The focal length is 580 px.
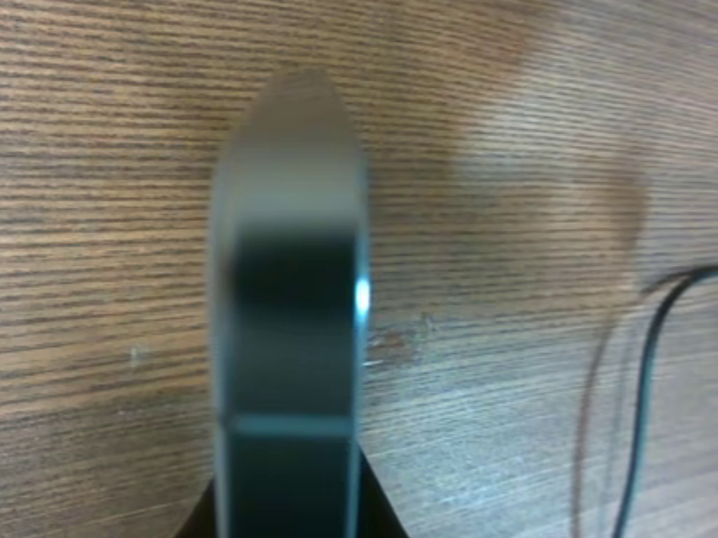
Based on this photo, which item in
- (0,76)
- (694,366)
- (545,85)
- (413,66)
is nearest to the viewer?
(0,76)

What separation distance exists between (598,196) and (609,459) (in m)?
0.111

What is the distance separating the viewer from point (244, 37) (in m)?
0.129

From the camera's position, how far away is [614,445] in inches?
9.64

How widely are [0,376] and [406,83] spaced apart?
0.122 m

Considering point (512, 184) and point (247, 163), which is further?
point (512, 184)

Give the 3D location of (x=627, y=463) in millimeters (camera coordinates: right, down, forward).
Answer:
(111, 81, 253)

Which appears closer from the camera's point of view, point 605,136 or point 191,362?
point 191,362

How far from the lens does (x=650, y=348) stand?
0.797ft

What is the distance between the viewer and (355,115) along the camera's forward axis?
14.9 centimetres

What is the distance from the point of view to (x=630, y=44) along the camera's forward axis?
201 millimetres

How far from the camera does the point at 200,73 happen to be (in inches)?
4.93

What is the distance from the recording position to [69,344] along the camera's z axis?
12.2cm

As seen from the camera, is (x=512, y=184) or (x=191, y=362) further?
(x=512, y=184)

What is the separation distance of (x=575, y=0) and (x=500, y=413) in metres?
0.136

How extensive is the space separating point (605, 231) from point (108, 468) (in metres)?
0.179

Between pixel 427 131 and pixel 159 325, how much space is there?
0.294 ft

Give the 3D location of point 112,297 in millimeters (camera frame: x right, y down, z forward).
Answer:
(-56, 6, 125)

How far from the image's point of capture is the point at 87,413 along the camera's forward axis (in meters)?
0.127

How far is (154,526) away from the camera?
5.58 inches

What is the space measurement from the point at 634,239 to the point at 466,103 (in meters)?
0.098

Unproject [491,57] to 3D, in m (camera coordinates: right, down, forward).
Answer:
(0.038, -0.062, 0.170)

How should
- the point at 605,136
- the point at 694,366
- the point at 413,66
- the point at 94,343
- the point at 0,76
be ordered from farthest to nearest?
the point at 694,366 → the point at 605,136 → the point at 413,66 → the point at 94,343 → the point at 0,76
